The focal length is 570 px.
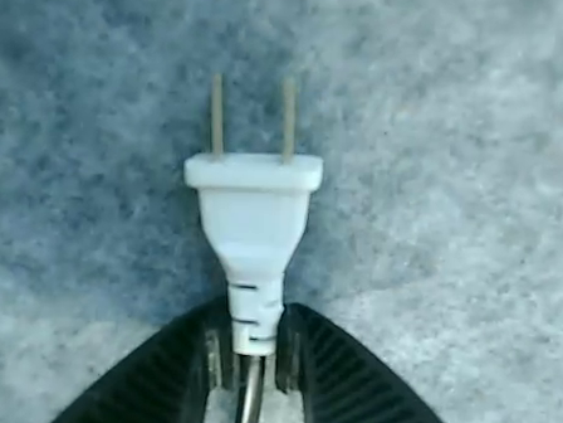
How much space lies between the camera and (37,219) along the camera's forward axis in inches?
4.41

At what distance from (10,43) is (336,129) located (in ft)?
0.205

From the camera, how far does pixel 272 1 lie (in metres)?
0.106

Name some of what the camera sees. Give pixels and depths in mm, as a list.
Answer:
- white two-prong plug [250, 207]: 103 mm

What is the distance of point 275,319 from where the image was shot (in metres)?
0.112

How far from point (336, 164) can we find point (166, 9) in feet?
0.143

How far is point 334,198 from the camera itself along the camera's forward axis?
116 mm

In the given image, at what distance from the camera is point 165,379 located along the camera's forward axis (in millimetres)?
98

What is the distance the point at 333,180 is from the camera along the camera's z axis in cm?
11.5

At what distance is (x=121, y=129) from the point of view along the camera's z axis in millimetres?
109

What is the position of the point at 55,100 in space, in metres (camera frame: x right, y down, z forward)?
(-0.042, -0.021, 0.107)

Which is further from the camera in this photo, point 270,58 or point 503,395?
point 503,395

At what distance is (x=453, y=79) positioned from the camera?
112mm

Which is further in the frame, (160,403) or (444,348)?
(444,348)

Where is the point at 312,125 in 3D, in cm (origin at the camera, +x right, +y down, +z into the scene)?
(0.6, -1.7, 11.2)

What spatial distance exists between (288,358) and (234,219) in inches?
1.18

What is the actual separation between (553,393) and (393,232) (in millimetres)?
55
